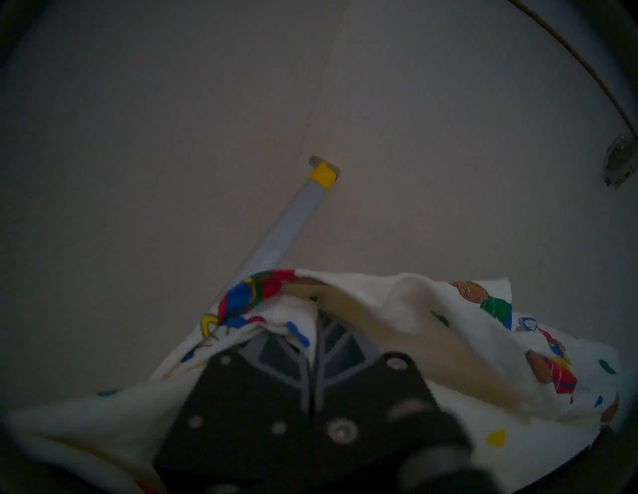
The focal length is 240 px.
How far back from the lens is point (132, 192)? I need it in cm. No need to be exact.
=> 35 cm
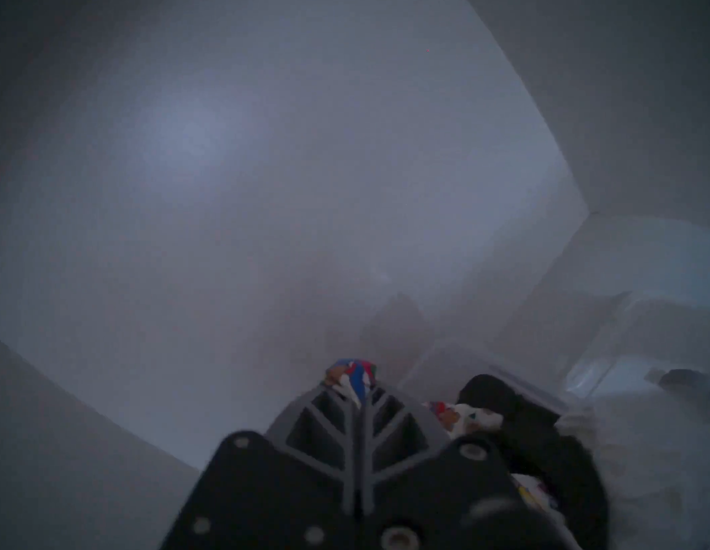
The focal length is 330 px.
How far back from the lens is point (583, 40)? I need it in cm. No need to be exact.
=> 44 cm
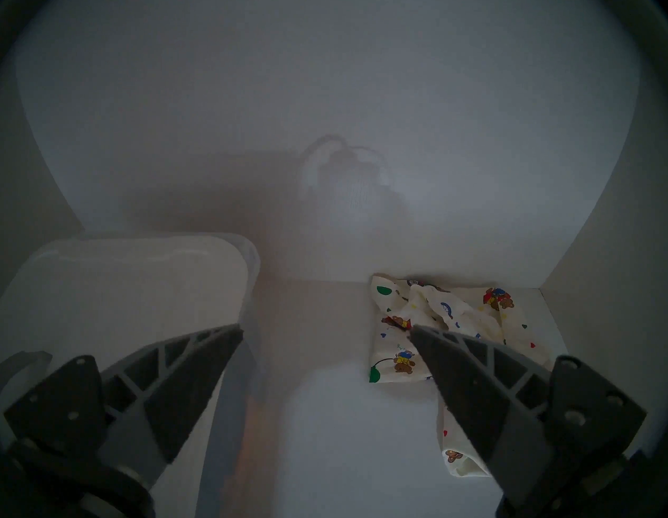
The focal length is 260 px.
How far back from the lens is point (359, 37)? I need it in cm. No need to be exact.
=> 23 cm
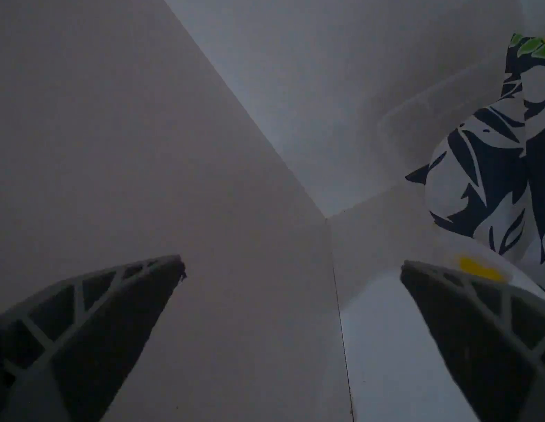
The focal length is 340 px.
How far back from the lens is point (188, 326)? I need it in cm. No need to be exact.
=> 26 cm
